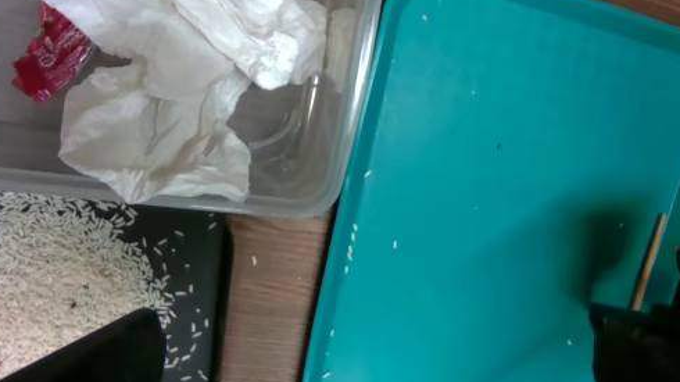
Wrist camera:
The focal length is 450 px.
distant one of the spot at pixel (x=20, y=295), the spot at pixel (x=190, y=40) = The spot at pixel (x=20, y=295)
distant one of the spot at pixel (x=605, y=152), the spot at pixel (x=324, y=107) = The spot at pixel (x=605, y=152)
measured depth of the spot at pixel (x=565, y=165) = 33.8 cm
distance camera to the spot at pixel (x=146, y=256) = 31.2 cm
